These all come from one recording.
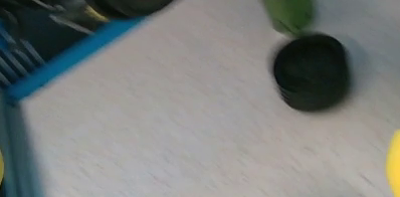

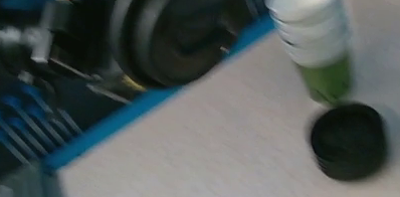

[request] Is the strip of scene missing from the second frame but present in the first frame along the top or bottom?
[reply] Bottom.
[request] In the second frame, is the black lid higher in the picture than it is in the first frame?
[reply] No.
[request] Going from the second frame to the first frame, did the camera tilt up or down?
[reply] Down.
